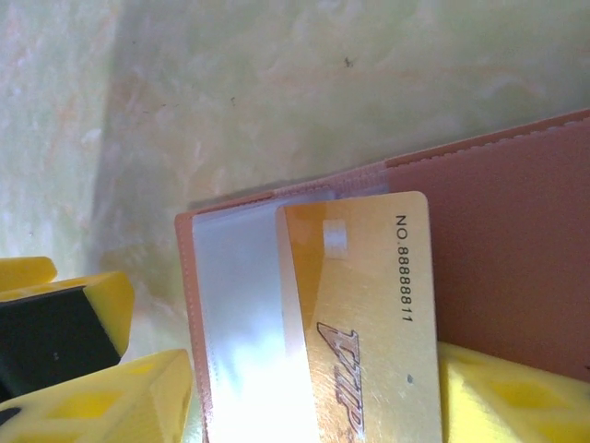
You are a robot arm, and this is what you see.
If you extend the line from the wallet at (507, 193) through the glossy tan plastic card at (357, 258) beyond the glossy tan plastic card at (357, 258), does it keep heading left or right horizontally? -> Left.
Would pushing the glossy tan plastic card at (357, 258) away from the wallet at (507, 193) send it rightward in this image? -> No.
